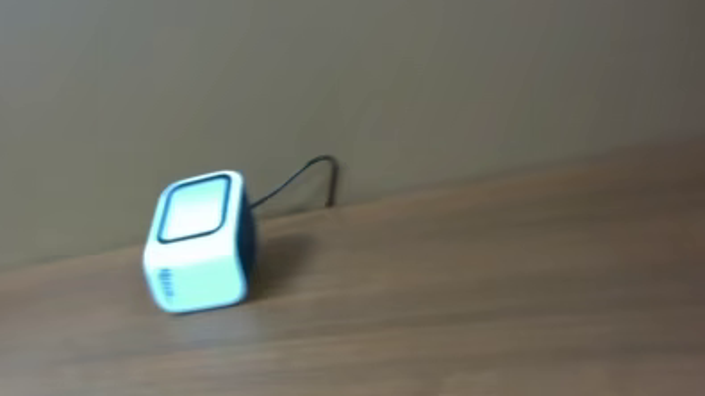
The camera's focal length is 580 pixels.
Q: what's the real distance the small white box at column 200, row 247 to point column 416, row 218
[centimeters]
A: Estimated: 20.8 cm.
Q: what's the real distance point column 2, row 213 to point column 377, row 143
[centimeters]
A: Estimated: 48.9 cm.
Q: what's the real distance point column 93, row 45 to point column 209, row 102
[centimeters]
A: Estimated: 13.8 cm.
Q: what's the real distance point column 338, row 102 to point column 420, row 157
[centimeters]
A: Estimated: 10.4 cm.
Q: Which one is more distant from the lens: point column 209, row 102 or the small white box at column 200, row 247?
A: Point column 209, row 102 lies farther out.
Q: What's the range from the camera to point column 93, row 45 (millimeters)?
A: Close to 595 mm.
